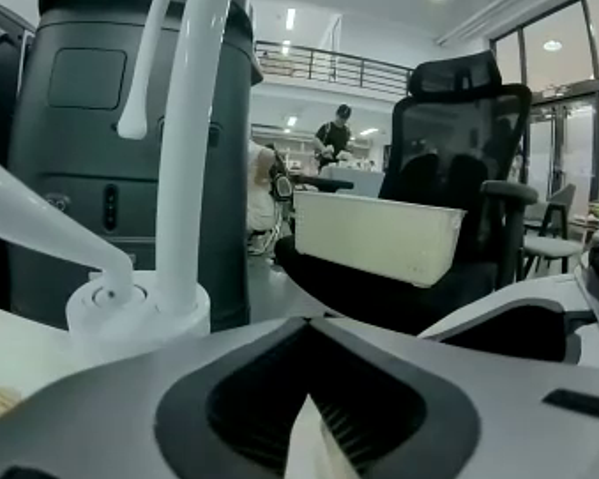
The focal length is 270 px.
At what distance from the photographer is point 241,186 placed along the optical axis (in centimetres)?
58.9

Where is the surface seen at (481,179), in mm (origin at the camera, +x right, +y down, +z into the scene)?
(532, -158, 671)

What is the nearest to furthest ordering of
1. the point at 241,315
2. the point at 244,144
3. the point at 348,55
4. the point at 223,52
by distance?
1. the point at 223,52
2. the point at 244,144
3. the point at 241,315
4. the point at 348,55

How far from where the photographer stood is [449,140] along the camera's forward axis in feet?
2.482

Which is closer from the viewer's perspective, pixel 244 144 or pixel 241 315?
pixel 244 144

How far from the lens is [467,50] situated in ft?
15.216

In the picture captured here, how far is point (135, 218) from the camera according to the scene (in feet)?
1.505

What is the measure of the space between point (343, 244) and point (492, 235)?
462mm

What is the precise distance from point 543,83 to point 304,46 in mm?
4976

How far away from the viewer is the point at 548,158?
11.558 feet

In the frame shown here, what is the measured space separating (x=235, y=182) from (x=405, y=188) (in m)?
0.591

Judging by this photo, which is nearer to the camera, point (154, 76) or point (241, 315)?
point (154, 76)

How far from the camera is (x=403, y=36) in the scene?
16.059ft

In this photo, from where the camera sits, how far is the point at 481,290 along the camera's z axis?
17.79 inches

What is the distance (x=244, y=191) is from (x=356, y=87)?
18.612ft

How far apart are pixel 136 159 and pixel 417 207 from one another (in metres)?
0.512

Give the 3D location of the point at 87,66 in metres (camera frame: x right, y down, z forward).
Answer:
(-0.403, -0.303, 0.351)

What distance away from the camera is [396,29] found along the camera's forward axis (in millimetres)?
4831

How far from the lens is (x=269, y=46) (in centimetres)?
482.1

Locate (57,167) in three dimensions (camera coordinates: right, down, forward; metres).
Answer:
(-0.451, -0.114, 0.383)

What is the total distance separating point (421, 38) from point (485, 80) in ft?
21.549

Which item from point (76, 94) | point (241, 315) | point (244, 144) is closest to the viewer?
point (76, 94)

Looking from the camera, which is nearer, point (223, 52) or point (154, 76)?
point (154, 76)
